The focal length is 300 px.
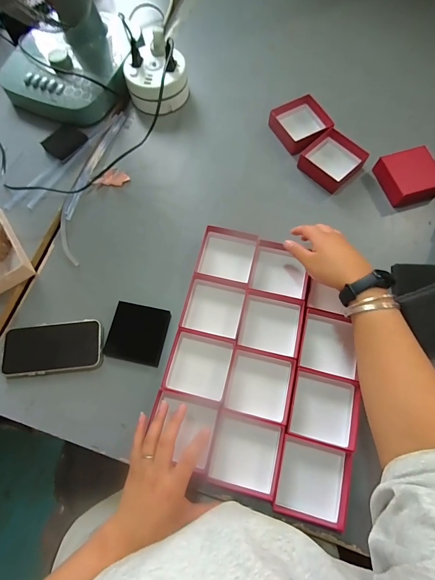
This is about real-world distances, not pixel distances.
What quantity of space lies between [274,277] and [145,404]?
28.0 centimetres

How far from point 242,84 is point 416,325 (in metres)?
0.570

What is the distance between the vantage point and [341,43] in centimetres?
68.1

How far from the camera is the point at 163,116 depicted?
0.622m

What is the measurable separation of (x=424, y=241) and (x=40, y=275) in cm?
65.9

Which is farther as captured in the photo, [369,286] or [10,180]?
[10,180]

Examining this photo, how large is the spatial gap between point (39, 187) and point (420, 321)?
2.241 ft

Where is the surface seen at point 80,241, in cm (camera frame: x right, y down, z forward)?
(-24.4, -8.7, 54.1)

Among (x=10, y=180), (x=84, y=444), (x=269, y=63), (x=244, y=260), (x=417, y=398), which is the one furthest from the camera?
(x=269, y=63)

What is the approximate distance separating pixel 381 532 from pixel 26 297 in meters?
0.564

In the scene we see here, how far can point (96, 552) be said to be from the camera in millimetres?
331

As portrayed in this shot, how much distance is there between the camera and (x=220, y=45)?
0.678 m

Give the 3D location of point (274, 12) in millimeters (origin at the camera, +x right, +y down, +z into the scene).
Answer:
(132, -639, 702)

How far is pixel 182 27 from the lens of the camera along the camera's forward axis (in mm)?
717

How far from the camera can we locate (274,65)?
0.651 metres

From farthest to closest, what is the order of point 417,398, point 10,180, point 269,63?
point 269,63, point 10,180, point 417,398

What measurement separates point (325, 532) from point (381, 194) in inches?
20.88

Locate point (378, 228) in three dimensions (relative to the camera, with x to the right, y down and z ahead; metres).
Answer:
(0.279, -0.107, 0.527)

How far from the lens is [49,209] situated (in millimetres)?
557

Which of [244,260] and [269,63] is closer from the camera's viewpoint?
[244,260]

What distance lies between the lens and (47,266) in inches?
20.65

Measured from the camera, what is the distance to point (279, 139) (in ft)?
1.901

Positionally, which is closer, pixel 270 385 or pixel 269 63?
pixel 270 385
